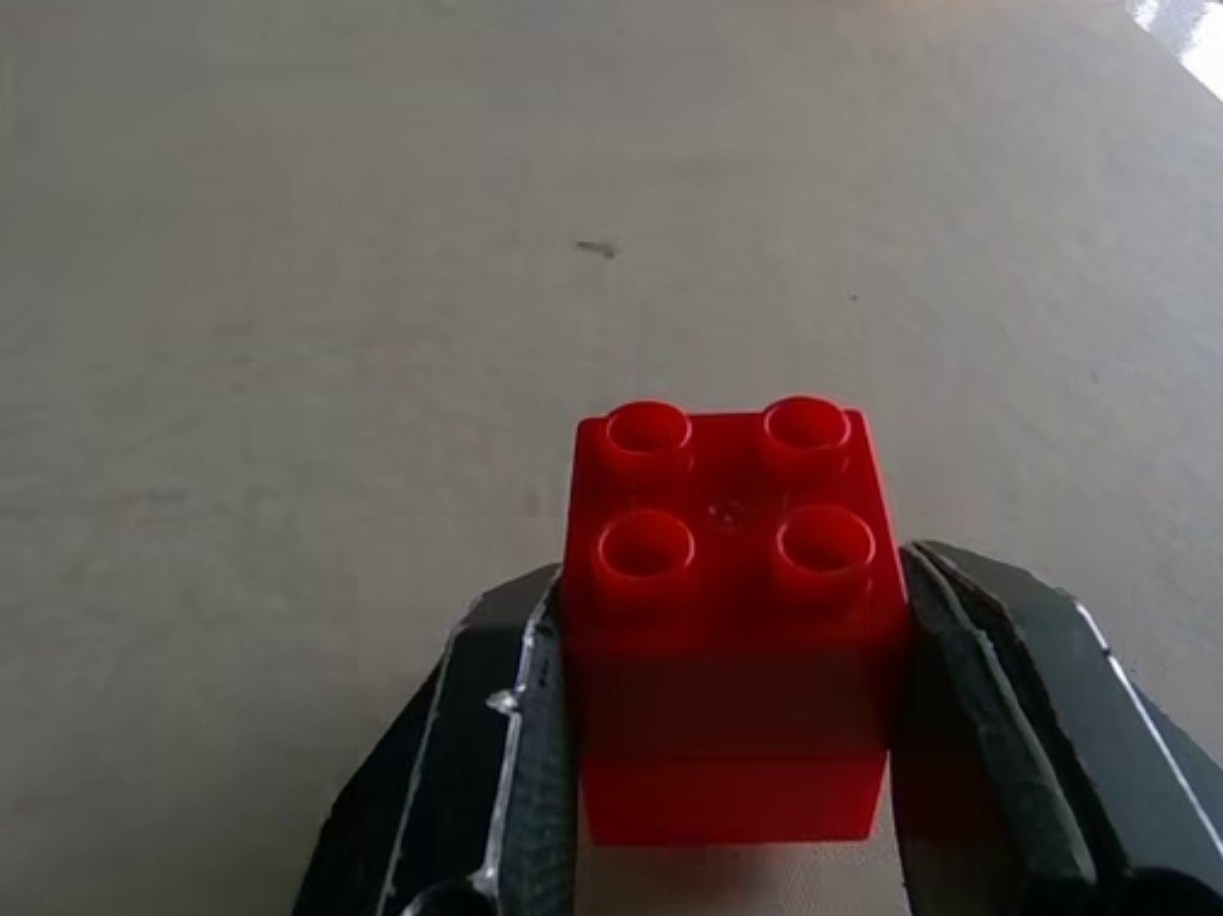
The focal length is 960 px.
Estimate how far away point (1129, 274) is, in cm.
19.5
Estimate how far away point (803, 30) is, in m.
0.271
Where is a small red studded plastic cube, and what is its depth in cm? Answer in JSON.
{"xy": [731, 612], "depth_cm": 8.2}
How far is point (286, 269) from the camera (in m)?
0.186
